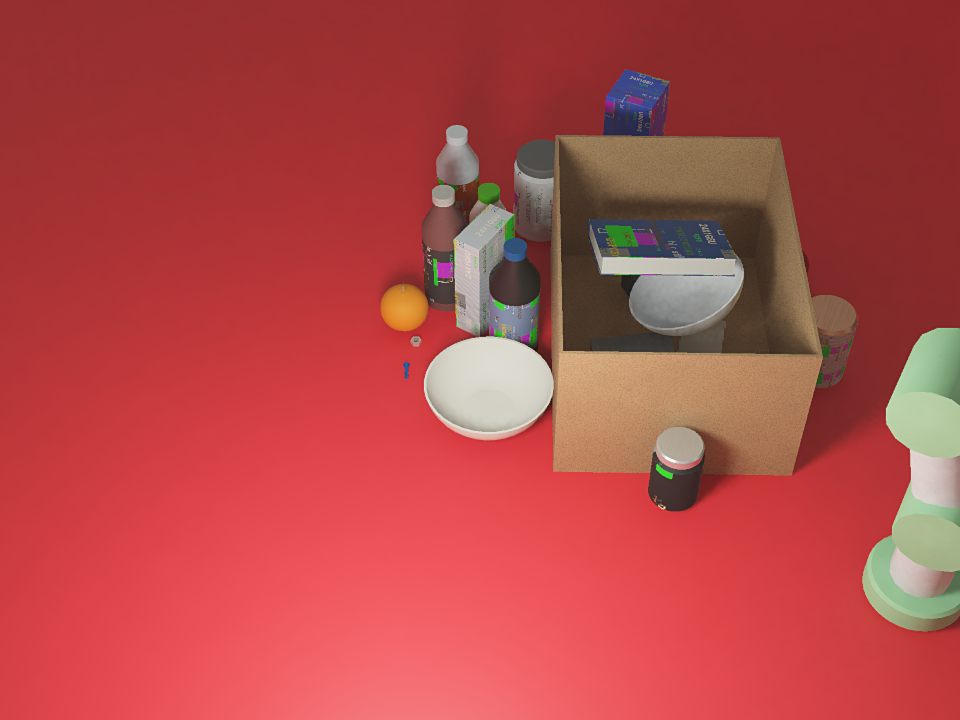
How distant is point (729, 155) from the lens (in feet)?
6.030

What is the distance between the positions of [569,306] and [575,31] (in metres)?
0.679

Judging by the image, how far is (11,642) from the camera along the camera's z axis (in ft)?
5.105

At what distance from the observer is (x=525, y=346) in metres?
1.790

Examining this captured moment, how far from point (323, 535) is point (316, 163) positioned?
711 millimetres

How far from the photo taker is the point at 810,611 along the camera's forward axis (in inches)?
62.08

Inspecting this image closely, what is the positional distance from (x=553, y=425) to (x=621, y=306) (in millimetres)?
260

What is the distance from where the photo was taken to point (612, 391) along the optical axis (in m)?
1.601

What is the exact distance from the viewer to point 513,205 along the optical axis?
6.764ft

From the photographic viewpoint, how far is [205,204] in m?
2.068

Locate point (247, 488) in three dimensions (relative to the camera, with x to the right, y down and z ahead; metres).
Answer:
(-0.291, 0.161, 1.703)

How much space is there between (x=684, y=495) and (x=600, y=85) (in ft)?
2.886

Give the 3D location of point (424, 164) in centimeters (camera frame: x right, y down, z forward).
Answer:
(-8.7, -30.6, 212.9)

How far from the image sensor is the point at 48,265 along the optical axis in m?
1.979

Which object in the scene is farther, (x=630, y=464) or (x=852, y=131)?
(x=852, y=131)

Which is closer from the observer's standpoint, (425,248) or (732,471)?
(732,471)

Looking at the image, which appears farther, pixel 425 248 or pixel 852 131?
pixel 852 131
